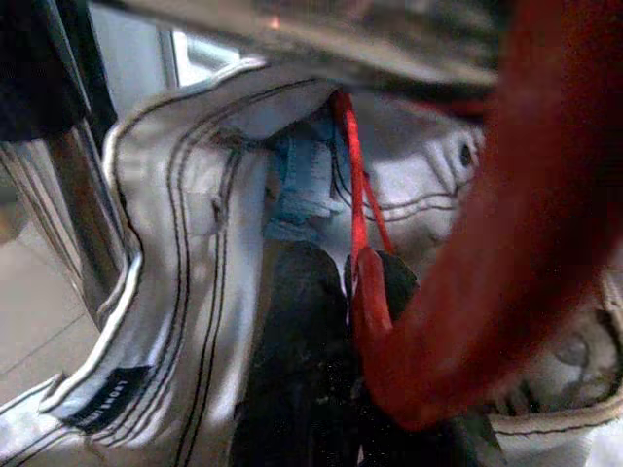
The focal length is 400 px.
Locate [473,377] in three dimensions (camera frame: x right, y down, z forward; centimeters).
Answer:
(2.7, 2.5, 6.6)

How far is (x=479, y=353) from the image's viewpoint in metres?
0.067

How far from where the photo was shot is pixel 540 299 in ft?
0.218

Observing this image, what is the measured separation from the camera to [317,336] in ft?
0.219

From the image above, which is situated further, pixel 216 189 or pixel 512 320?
pixel 216 189

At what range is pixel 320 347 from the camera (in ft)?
0.217

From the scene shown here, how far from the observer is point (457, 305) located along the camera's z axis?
0.230 ft

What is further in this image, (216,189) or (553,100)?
(216,189)

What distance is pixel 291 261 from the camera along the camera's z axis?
0.268 ft

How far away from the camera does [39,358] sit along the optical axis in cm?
87.2

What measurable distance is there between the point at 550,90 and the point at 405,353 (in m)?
0.050

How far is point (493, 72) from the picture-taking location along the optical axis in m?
0.095

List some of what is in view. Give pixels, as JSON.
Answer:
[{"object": "hanger", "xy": [409, 321]}]

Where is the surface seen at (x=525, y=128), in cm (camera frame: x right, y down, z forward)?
(3.7, -1.7, 6.8)
